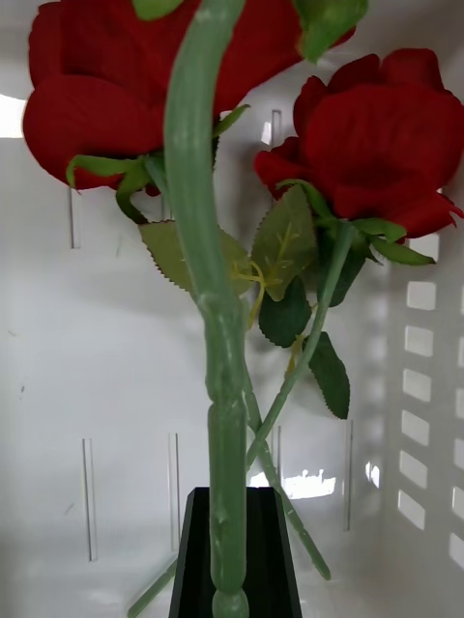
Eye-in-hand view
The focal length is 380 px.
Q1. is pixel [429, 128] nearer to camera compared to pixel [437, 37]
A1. Yes.

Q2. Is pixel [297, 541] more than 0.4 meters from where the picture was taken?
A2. No.

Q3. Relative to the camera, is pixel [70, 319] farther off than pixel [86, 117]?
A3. Yes.

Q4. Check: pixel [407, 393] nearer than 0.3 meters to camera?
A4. Yes.

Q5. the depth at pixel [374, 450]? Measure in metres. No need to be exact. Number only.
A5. 0.23

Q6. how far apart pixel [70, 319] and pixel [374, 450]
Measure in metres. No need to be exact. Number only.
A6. 0.19

